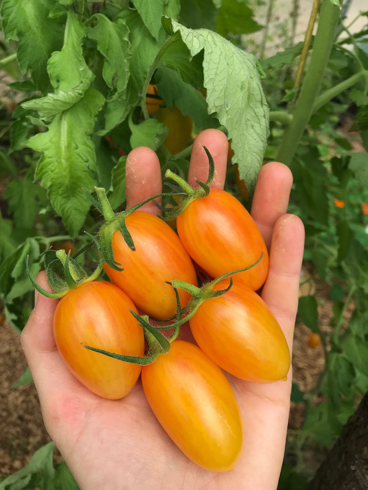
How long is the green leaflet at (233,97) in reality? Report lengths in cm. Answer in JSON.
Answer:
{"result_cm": 6}
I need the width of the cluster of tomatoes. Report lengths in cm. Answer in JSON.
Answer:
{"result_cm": 8}
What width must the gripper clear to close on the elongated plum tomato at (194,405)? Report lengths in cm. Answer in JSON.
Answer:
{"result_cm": 3}
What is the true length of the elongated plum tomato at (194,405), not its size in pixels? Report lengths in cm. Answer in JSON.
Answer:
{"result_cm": 5}
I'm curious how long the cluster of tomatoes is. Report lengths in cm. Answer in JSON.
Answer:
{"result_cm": 11}
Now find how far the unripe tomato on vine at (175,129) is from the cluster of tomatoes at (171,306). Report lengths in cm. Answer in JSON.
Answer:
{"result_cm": 11}
